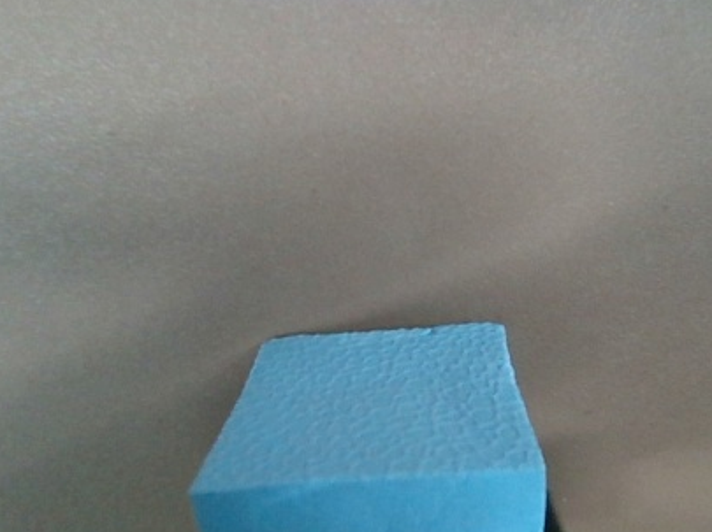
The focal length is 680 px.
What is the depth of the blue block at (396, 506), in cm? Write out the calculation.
Actual size: about 5.9 cm
Edge pixels: (194, 506), (544, 506)
Apparent size = 544 - 194 = 350 px
Depth = focal length * actual size / apparent size = 680 * 5.9 / 350 = 11.5 cm
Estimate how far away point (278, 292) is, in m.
0.163
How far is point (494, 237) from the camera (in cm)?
16.0
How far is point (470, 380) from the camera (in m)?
0.141
